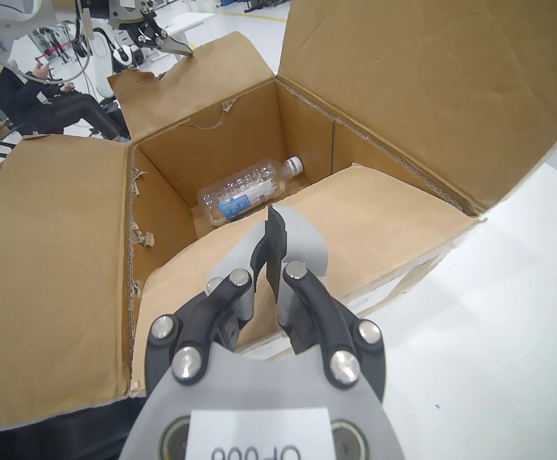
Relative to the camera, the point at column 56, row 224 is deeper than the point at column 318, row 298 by four inches.
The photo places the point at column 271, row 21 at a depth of one hundred twenty-eight inches.
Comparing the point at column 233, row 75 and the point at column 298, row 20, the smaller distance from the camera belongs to the point at column 298, row 20.
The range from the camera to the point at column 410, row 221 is five inches.
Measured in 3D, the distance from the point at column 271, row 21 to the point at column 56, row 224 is one hundred seventy-nine inches.
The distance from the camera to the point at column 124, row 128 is seventy-four inches.
